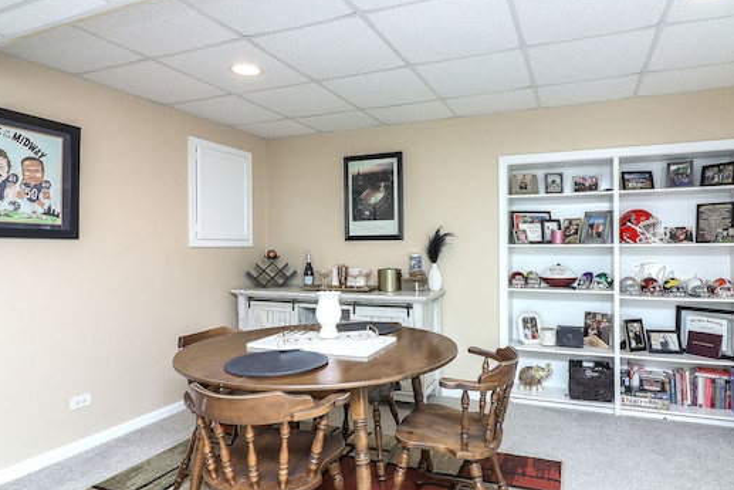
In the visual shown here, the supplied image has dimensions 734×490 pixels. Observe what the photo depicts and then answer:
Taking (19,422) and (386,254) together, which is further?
(386,254)

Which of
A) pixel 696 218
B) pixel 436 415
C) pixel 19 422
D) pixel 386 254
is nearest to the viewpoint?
pixel 436 415

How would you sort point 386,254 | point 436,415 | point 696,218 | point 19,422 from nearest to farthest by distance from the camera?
point 436,415 → point 19,422 → point 696,218 → point 386,254

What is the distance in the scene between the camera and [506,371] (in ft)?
5.96

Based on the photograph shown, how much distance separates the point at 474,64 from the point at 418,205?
1523 mm

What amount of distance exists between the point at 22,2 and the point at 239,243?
266cm

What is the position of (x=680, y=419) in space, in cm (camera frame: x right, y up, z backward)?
(233, -130, -311)

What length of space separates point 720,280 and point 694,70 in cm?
154

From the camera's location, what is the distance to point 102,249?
324 centimetres

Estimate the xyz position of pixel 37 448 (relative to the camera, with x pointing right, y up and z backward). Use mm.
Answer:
(-1982, -1232, -2830)

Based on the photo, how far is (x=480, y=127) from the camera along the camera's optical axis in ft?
12.6

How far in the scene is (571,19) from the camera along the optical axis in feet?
7.25

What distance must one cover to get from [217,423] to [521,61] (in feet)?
8.39

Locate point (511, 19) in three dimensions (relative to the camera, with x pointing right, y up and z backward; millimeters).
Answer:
(726, 1124, -2227)

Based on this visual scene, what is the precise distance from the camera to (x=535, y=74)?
115 inches

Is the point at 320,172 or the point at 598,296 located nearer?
the point at 598,296

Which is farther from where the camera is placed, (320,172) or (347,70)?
(320,172)

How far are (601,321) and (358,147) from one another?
2.68m

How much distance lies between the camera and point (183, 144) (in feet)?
12.7

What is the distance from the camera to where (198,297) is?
156 inches

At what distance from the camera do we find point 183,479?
2.53 metres

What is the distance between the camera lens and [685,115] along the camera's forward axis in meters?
3.21

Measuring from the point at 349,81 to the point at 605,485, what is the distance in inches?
115
